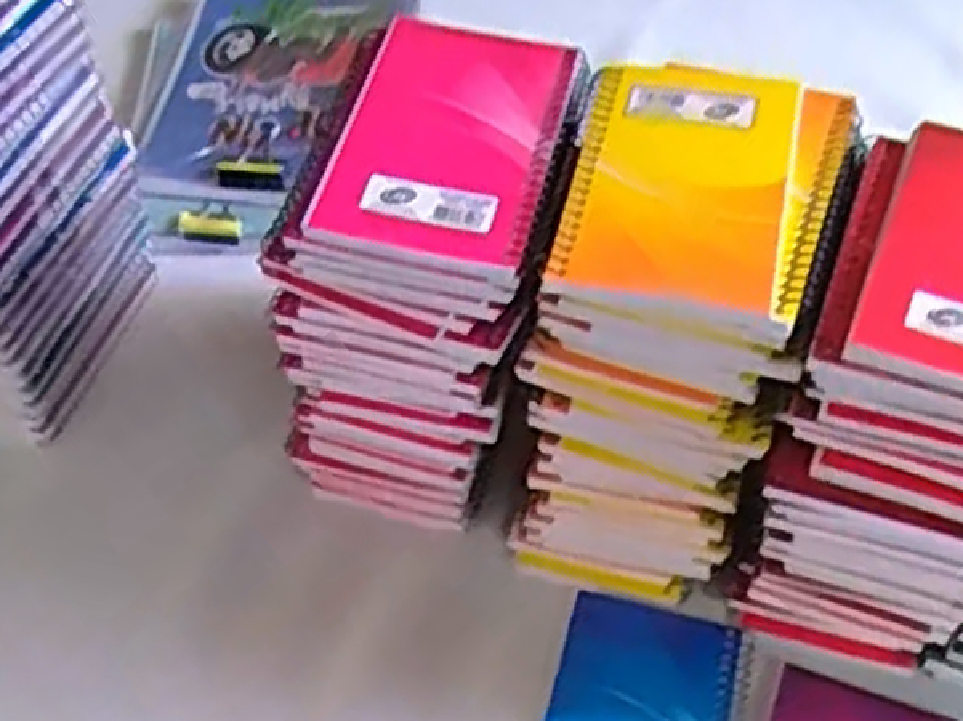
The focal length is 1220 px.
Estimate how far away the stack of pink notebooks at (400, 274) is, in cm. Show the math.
Endpoints: (455, 26), (342, 503)
Actual size ≈ 22.4 cm
Size in pixels = √((455 - 342)² + (503 - 26)²) = 490 px
Distance = focal length · actual size / size in pixels = 1220 · 22.4 / 490 = 55.8 cm
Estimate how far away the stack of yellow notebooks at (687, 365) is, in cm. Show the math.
Endpoints: (741, 72), (603, 591)
Actual size ≈ 24.2 cm
Size in pixels = √((741 - 603)² + (591 - 72)²) = 537 px
Distance = focal length · actual size / size in pixels = 1220 · 24.2 / 537 = 55.0 cm
